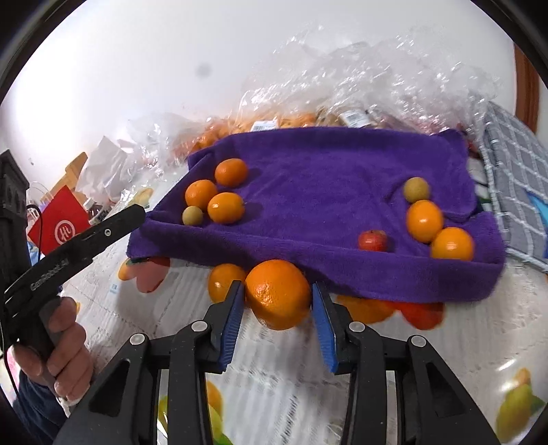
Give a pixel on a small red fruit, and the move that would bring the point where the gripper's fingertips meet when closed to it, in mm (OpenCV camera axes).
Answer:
(372, 240), offset (65, -31, 8)

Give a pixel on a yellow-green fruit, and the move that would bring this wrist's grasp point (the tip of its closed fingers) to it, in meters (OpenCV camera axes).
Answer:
[415,189], offset (0.126, -0.077, 0.034)

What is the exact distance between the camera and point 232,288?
0.108 meters

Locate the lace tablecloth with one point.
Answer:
(284, 380)

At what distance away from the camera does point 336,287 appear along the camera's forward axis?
0.136 metres

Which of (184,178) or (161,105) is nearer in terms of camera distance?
(184,178)

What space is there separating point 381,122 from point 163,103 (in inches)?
20.85

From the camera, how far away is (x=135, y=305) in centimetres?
16.8

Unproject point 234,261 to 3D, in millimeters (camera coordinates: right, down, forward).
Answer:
(-34, 22, 162)

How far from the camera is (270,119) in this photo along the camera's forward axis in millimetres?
337

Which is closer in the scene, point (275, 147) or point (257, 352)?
point (257, 352)

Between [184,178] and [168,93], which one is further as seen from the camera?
[168,93]

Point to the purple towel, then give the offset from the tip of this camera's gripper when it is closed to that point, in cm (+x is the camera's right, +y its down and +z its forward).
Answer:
[322,192], offset (4.5, -7.9, 8.6)

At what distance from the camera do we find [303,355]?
0.387 feet

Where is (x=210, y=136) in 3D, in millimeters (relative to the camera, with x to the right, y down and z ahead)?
(-134, -194, 376)

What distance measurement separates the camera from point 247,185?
253mm

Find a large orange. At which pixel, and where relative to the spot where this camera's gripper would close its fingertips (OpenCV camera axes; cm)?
(278, 293), offset (-0.1, -0.5, -2.2)

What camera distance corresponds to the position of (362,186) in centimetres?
20.7

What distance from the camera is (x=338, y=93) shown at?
0.294 metres

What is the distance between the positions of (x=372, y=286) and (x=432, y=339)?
0.197ft

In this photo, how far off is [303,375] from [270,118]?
0.372 metres

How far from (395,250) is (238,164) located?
19.8 centimetres

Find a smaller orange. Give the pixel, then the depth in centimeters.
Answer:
(223,281), 13.9 centimeters
